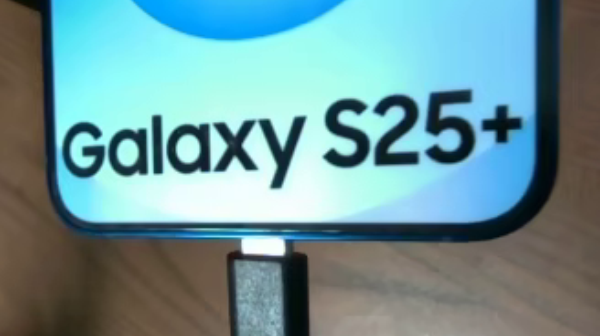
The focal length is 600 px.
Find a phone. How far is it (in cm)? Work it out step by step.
Pixel: (302, 50)
Edge pixels: (46, 73), (557, 73)
Span in the image = 557 - 46 = 511 px
True span ≈ 7.0 cm
Depth = focal length × true span / span in the image = 600 × 7.0 / 511 = 8.2 cm
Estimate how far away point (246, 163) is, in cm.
7.9
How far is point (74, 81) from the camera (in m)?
0.089
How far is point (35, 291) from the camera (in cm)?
42.4
